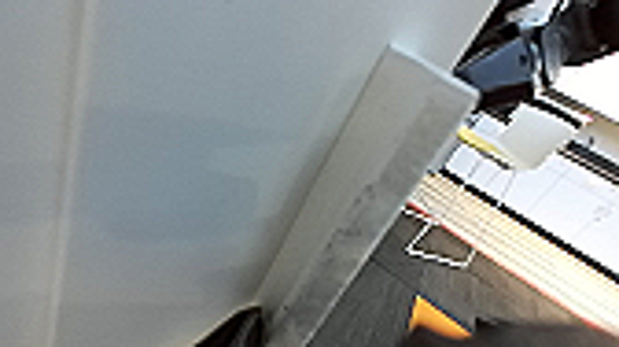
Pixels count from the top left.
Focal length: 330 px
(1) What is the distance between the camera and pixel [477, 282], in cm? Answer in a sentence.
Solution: Pixel [477, 282] sits 222 cm from the camera.
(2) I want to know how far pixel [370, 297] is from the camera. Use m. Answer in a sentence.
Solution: From the lens, pixel [370, 297] is about 1.65 m away.
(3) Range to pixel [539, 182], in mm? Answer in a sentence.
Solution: Seen from the camera, pixel [539, 182] lies at a depth of 3607 mm.
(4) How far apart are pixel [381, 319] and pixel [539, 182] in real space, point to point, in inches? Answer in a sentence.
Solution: From pixel [381, 319] to pixel [539, 182] it is 121 in.
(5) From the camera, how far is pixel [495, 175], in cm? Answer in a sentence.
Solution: Pixel [495, 175] sits 374 cm from the camera.
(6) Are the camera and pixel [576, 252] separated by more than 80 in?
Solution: yes
